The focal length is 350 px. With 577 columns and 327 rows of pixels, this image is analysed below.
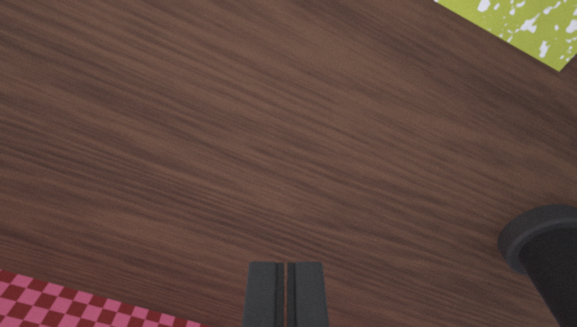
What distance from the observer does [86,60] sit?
0.280 metres

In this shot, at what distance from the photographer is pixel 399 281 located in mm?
432

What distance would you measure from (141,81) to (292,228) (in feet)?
0.693

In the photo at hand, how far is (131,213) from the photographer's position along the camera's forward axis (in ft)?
1.232

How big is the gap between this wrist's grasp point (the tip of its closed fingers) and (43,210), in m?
0.390

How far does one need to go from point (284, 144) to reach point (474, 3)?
18.3cm

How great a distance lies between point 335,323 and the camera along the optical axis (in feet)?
1.606

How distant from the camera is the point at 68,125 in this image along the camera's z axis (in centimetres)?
31.5

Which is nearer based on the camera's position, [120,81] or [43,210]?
[120,81]

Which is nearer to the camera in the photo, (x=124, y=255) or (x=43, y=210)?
(x=43, y=210)

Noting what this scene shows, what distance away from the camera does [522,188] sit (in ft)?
1.134

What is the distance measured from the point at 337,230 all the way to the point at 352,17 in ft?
0.728

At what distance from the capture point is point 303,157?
32.9 centimetres

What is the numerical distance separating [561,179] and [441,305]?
0.219 m

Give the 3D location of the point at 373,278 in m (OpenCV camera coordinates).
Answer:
(0.106, 0.142, 0.430)

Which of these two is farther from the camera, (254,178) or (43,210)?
(43,210)

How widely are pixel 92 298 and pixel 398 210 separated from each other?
0.405 meters

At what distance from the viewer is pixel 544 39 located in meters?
0.261

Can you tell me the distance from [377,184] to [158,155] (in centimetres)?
21.4

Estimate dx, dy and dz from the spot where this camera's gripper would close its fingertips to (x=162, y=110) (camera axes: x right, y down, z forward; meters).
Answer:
(-0.110, -0.077, 0.214)

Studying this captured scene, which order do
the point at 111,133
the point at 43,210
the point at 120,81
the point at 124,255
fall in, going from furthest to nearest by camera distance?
the point at 124,255 > the point at 43,210 > the point at 111,133 > the point at 120,81

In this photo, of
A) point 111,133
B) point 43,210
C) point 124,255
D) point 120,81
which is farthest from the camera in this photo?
point 124,255

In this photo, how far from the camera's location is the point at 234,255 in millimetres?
411

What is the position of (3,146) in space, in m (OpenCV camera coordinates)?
(-0.269, -0.016, 0.329)

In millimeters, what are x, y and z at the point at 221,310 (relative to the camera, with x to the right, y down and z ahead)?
(-92, 202, 477)

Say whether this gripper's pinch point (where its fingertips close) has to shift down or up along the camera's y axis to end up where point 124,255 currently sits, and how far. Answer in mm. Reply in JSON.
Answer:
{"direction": "down", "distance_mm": 79}
